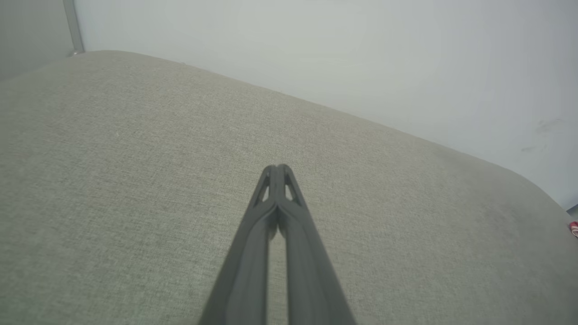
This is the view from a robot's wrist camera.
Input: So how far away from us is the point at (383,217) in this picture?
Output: 252 mm
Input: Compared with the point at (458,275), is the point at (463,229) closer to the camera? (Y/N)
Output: N
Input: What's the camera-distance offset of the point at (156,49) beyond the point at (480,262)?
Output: 343 mm
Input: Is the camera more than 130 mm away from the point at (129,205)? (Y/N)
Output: Y
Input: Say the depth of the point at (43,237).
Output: 146 mm
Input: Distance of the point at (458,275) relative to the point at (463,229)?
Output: 75 mm
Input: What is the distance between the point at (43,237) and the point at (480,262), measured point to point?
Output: 412 mm
